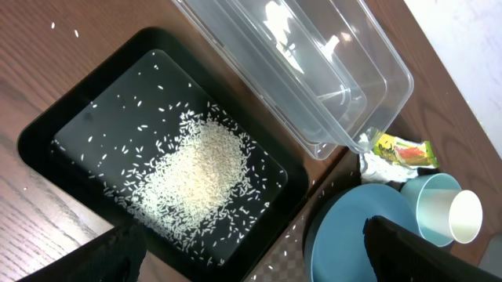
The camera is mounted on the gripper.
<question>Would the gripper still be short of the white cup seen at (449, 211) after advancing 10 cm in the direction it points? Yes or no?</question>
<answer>yes</answer>
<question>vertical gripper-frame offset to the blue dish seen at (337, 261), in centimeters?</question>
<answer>down: 26.6</answer>
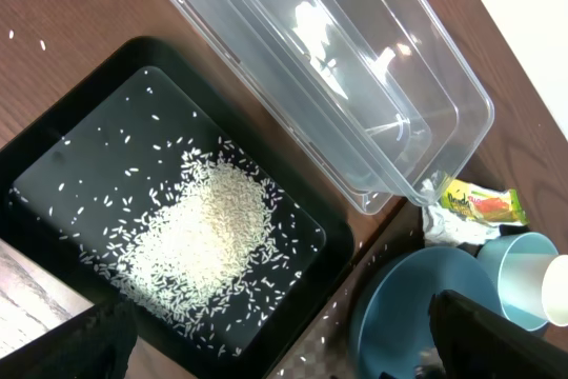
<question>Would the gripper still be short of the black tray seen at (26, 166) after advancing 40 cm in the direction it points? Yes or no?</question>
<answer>no</answer>
